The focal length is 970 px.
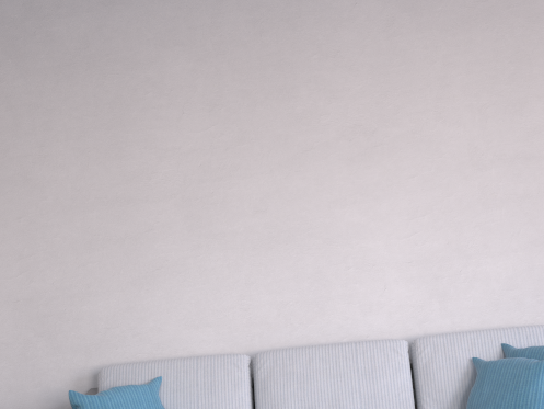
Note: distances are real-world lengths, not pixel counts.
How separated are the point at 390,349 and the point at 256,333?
618mm

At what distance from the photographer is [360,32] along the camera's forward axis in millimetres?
4233

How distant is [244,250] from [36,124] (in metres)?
1.09

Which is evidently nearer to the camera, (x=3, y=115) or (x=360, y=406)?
(x=360, y=406)

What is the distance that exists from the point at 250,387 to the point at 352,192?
0.95 m

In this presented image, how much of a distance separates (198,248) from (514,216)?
1391mm

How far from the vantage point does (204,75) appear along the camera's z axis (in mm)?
4304

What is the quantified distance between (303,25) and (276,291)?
1170 millimetres

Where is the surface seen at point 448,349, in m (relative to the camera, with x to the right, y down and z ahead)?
(0.73, 0.60, 4.00)

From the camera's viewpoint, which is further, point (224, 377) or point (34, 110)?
point (34, 110)

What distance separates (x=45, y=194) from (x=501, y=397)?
217 cm

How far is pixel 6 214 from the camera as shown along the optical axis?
4.40m

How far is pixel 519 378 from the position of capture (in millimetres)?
3667

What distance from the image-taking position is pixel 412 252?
4224 mm

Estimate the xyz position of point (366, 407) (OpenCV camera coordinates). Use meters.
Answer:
(0.38, 0.83, 3.95)

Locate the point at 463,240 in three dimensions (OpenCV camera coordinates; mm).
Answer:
(833, 157, 4200)

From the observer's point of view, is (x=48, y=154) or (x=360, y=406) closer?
(x=360, y=406)

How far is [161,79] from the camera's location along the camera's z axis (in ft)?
14.2

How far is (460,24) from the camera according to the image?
4.19m

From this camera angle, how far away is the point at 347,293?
13.9ft

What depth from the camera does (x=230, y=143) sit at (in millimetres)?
4297
